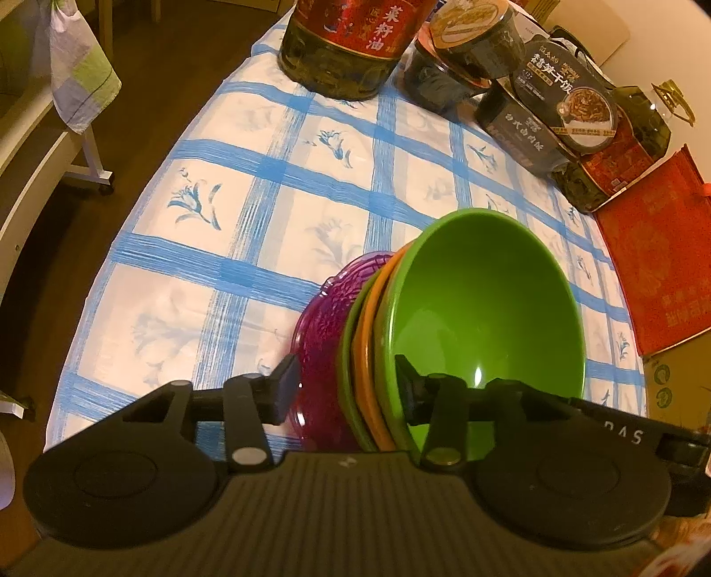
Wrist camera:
1. How far does the spot at (504, 279) lie from the point of view of this shot (centimetres)?
19.0
2. I'd like the distance from the camera to the spot at (137, 274). (Unit: centimetres)
21.5
3. In the actual world, the spot at (137, 274) is how far from the spot at (627, 219) (centimetres)?
79.4
4. How much is the distance from the spot at (334, 535) to the spot at (330, 309) (centimetres)?
17.4
